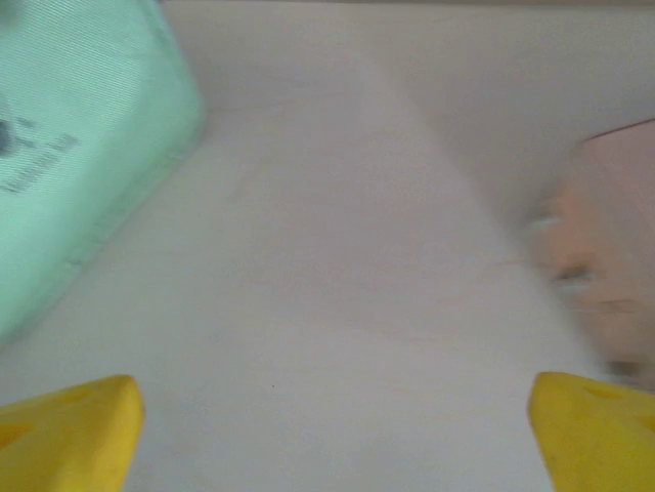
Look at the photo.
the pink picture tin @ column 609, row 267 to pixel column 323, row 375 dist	7.1 inches
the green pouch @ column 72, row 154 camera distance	11.0 inches
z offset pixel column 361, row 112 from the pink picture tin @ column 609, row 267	5.7 inches
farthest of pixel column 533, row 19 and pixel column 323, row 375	pixel column 533, row 19
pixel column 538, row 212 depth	11.7 inches
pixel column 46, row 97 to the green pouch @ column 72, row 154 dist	1.6 inches
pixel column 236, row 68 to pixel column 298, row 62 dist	2.5 inches
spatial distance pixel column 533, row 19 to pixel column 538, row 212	8.7 inches
